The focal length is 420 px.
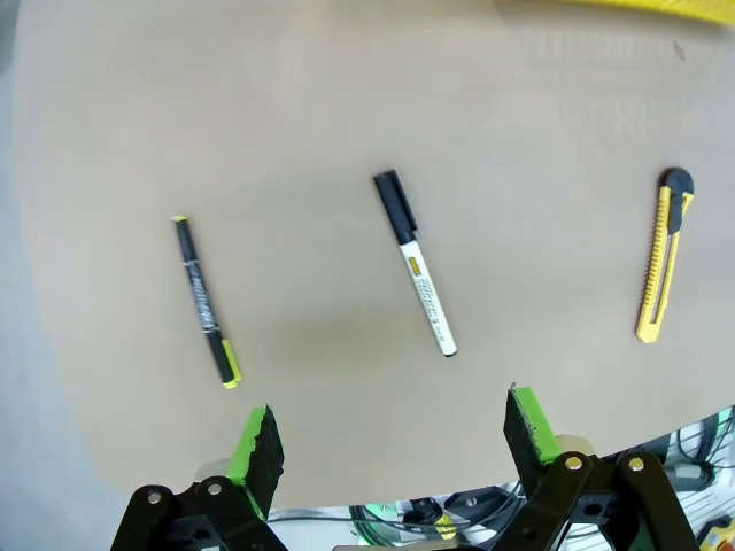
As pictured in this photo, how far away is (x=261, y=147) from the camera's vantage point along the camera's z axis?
27.3cm

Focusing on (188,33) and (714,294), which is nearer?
(188,33)

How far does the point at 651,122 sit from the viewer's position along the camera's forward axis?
0.258 metres

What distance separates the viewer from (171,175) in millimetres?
278

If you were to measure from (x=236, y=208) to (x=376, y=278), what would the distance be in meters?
0.111

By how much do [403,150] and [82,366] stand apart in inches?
13.01

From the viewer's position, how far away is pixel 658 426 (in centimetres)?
30.8

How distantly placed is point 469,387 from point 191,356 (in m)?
0.217

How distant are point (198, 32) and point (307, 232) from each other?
178 mm

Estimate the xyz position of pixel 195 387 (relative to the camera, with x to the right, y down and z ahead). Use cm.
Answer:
(-13.7, 8.7, 30.9)

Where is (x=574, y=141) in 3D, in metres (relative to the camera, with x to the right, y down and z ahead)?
(0.153, -0.100, 0.265)

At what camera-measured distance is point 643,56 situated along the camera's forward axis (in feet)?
0.813

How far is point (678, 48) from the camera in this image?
0.243 m

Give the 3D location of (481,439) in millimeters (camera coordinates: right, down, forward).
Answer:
(94, 130, 311)

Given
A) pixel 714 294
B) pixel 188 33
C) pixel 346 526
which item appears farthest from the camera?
pixel 346 526

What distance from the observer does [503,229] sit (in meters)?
0.279

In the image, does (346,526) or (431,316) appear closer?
(431,316)

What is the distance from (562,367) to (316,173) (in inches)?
9.32

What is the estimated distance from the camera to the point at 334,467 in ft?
1.047

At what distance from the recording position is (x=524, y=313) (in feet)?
0.951

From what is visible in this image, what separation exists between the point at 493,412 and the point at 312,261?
18.2 centimetres

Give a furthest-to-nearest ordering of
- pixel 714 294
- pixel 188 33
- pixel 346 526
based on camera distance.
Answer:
pixel 346 526 → pixel 714 294 → pixel 188 33
